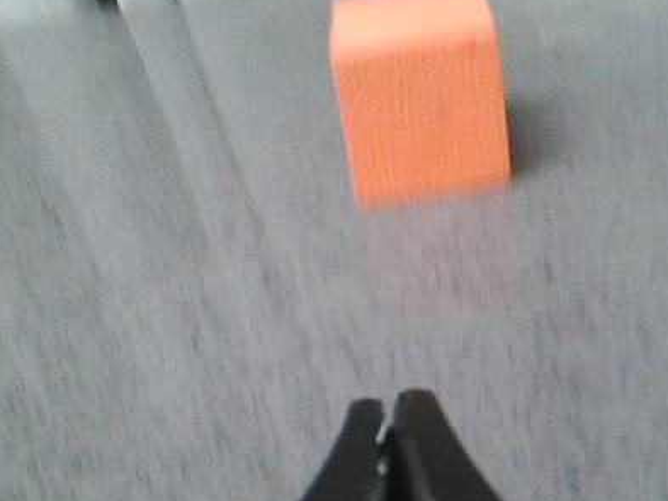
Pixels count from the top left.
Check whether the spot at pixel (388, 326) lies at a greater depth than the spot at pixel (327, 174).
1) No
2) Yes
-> 1
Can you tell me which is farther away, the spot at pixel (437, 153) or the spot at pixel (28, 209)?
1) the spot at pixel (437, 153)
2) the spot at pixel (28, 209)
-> 2
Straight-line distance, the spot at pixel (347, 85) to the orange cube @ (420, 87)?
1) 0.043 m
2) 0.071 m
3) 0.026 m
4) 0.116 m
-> 3
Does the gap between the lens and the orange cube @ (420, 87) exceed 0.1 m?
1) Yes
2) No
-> 1
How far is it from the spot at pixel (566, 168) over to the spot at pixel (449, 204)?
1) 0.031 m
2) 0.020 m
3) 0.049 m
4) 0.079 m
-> 3
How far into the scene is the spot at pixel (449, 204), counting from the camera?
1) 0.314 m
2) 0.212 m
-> 1
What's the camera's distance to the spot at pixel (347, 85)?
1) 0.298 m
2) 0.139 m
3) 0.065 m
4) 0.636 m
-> 1
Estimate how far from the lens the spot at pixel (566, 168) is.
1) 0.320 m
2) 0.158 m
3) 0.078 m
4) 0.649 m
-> 1
